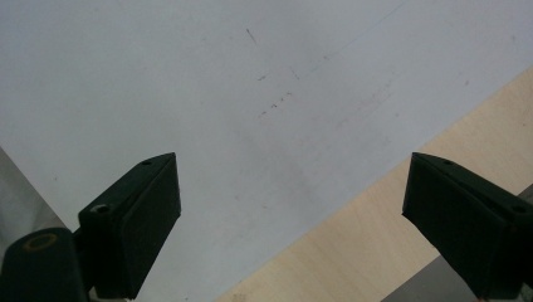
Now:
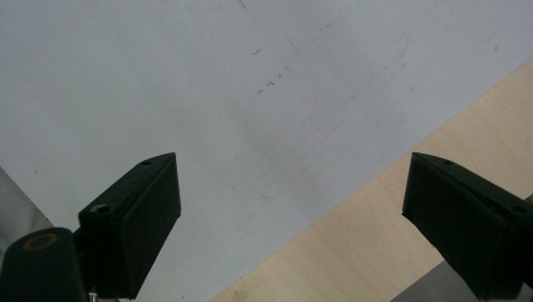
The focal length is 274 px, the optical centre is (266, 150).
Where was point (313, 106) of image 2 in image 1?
[311, 127]
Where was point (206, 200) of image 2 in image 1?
[212, 209]
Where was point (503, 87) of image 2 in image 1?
[474, 115]
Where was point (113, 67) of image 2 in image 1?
[133, 86]
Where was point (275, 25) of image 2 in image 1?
[280, 55]
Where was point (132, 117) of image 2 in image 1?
[148, 132]
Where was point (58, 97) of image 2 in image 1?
[80, 111]
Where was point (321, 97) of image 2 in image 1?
[317, 119]
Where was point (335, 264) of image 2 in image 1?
[326, 271]
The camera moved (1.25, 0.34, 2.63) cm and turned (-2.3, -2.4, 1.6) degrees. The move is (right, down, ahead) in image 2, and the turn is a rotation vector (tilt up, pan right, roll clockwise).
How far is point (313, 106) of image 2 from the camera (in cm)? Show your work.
In image 1: (311, 127)
Lens distortion: small
With the camera's turn undone = (311, 127) rotated by (2.3, 2.4, -1.6) degrees = (322, 114)
Parallax in x = 322 - 313 = 9 px, too small to triangulate
Depth by eye ≈ 22.7 cm
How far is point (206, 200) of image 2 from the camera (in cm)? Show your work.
In image 1: (212, 209)
Lens distortion: small
With the camera's turn undone = (212, 209) rotated by (2.3, 2.4, -1.6) degrees = (226, 199)
Parallax in x = 226 - 206 = 20 px
Pixels from centre = 226 - 266 = -40 px
Depth = (focal length × move right - pixels from centre × move ahead) / parallax = (274 × 1.25 - (-40) × 2.63) / 20 = (342.5 - (-105.2)) / 20 = 447.7 / 20 = 22.4 cm
